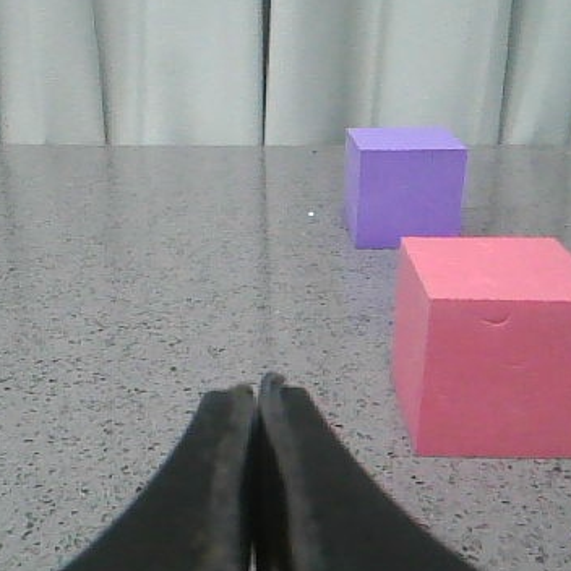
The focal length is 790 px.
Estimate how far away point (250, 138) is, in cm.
73.0
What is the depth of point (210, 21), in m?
0.697
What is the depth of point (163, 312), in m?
0.391
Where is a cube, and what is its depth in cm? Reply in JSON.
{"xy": [503, 321], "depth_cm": 25.7}
